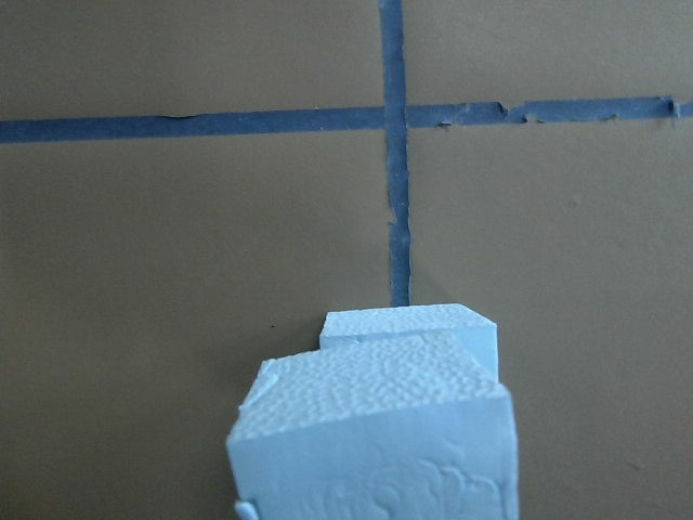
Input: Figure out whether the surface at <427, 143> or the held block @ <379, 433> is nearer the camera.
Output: Closer: the held block @ <379, 433>
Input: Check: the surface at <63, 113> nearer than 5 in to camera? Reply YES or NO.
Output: NO
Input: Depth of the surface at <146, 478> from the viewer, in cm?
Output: That's 22.9 cm.
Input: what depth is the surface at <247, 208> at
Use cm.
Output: It's roughly 22.6 cm from the lens.
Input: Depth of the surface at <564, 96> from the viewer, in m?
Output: Maybe 0.227 m.
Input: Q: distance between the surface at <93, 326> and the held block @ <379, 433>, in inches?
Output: ~6.7 in
